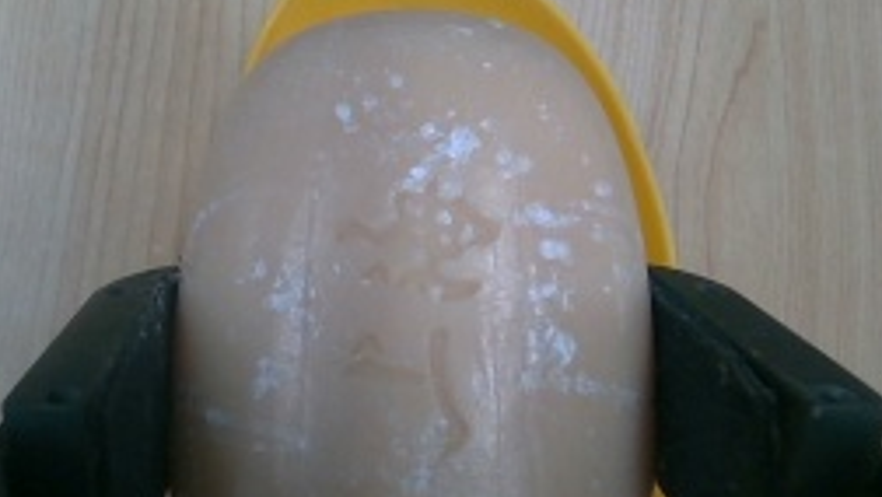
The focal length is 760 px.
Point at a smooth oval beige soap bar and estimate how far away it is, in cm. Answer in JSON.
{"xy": [411, 435], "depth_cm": 6.8}
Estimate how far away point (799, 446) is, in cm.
6.4
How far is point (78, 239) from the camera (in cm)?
18.1
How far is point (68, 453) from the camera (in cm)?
6.3
